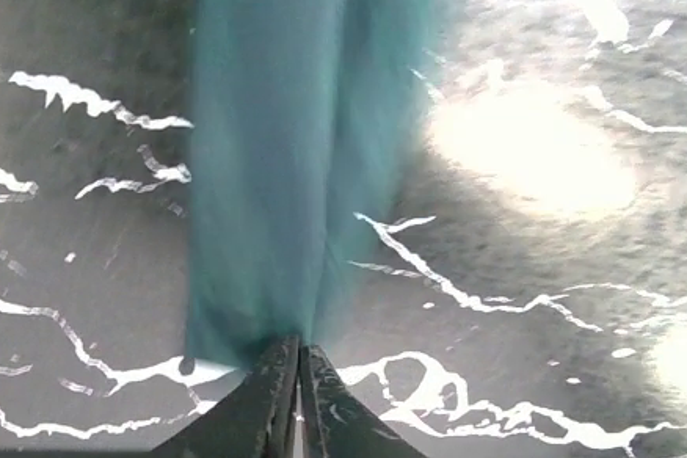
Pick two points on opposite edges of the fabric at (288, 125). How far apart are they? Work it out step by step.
Physical span ≈ 4.9 cm
Endpoints: (193, 119), (409, 134)
Span in pixels = √((409 - 193)² + (134 - 119)²) = 217 px
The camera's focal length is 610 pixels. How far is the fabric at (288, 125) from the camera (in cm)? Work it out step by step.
Distance from the camera = focal length · physical span / span in pixels = 610 · 4.9 / 217 = 13.8 cm
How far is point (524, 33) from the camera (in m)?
0.127
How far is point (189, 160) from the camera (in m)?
0.143
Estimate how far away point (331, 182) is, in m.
0.145
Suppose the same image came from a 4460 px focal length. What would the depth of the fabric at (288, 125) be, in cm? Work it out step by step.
Distance from the camera = focal length · physical span / span in pixels = 4460 · 4.9 / 217 = 100.7 cm
